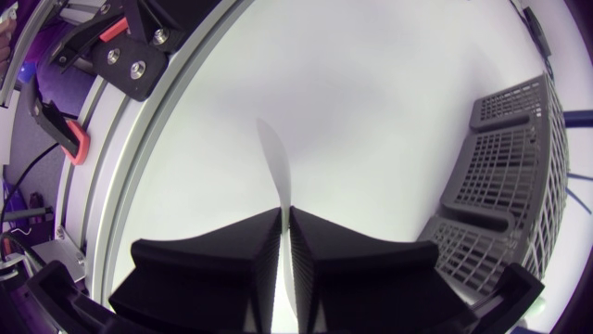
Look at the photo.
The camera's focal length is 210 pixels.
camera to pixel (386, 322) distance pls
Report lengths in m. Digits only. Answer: 0.028
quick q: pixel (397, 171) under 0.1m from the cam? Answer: No
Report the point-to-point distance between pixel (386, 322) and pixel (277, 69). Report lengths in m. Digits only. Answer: 0.177
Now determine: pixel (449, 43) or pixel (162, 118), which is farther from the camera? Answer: pixel (449, 43)
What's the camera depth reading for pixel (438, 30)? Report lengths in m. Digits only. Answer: 0.184
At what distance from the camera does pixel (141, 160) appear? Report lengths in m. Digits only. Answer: 0.148
